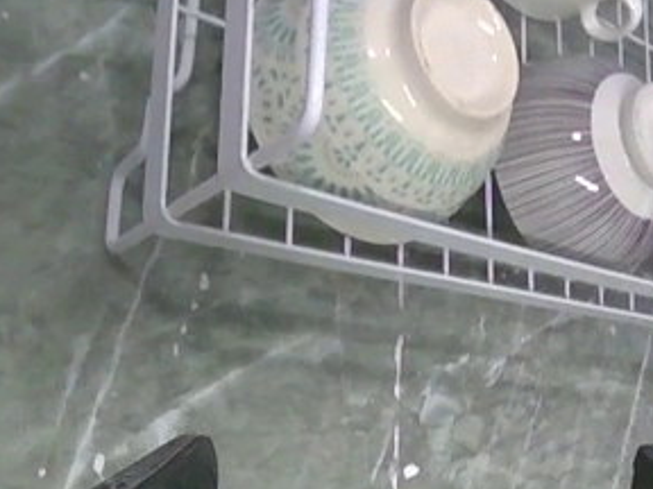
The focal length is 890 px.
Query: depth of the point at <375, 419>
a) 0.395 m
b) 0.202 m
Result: a
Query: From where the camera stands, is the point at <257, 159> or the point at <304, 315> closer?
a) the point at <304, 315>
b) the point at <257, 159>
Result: b
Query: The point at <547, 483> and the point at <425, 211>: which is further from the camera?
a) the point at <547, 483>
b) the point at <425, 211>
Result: a
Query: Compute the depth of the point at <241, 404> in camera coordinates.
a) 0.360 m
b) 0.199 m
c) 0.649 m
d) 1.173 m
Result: a
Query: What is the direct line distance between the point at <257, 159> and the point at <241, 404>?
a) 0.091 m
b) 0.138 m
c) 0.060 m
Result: b
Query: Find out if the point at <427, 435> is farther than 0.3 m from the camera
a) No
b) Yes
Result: b
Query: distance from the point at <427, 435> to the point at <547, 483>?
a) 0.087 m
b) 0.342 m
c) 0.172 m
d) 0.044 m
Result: a
